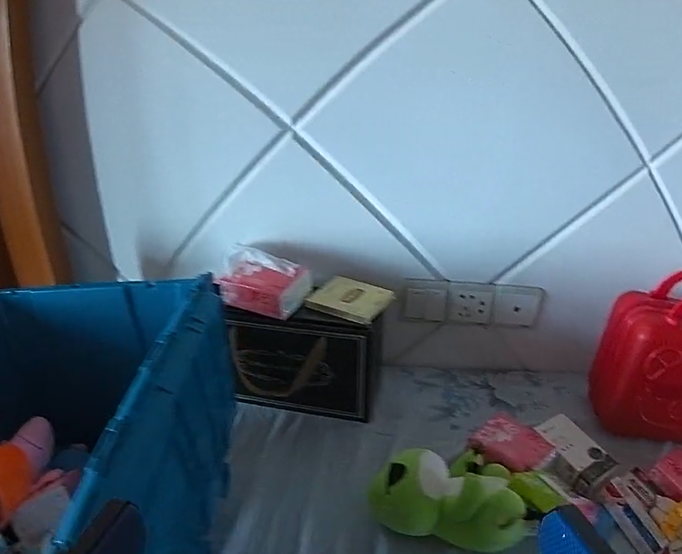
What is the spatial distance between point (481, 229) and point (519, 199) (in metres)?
0.084

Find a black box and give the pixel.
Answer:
(304, 363)

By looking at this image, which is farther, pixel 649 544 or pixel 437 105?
pixel 437 105

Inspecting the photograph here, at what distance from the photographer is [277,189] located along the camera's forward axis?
0.767 metres

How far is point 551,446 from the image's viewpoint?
61.2 centimetres

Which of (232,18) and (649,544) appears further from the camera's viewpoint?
(232,18)

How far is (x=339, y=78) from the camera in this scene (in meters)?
0.682

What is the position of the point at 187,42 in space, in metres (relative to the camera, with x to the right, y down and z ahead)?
(-0.236, -0.384, 0.661)

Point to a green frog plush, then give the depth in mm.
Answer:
[442, 489], 501 mm

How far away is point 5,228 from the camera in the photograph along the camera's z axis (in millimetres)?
689

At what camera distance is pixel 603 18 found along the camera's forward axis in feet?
1.923

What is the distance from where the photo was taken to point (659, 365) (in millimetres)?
609

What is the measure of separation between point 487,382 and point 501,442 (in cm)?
22.1

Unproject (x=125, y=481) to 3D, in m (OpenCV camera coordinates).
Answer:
(-0.160, 0.144, 0.296)

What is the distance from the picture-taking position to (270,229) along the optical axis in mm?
800

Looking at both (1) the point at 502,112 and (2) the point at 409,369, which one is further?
(2) the point at 409,369

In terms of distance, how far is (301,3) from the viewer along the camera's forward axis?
63.0 cm

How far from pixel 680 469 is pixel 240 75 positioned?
36.36 inches

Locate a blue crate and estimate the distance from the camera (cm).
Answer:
[154, 432], 34.8 cm

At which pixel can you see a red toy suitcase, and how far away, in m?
[673, 367], 0.603 m

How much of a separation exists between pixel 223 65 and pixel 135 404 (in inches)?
21.64
